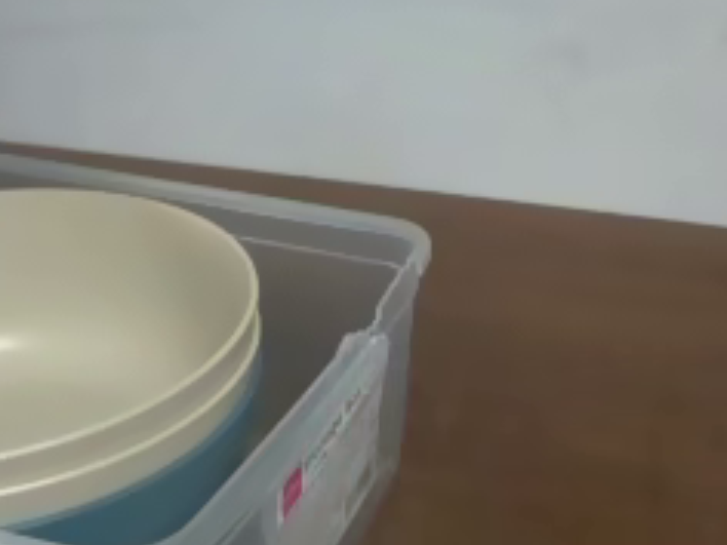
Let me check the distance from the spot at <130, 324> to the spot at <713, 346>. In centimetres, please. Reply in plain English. A string stretched from the spot at <130, 324> to the spot at <713, 346> would measure 27.2 centimetres.
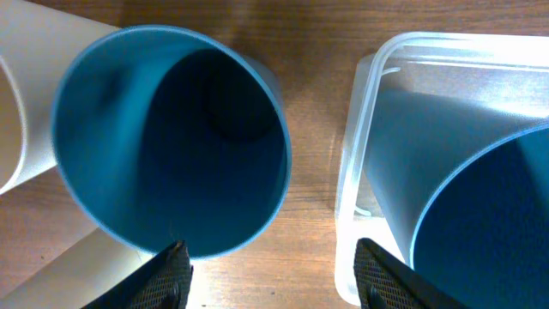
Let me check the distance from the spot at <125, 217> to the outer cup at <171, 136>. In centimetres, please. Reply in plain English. A string stretched from the spot at <125, 217> to the outer cup at <171, 136> would measure 7.7 centimetres.
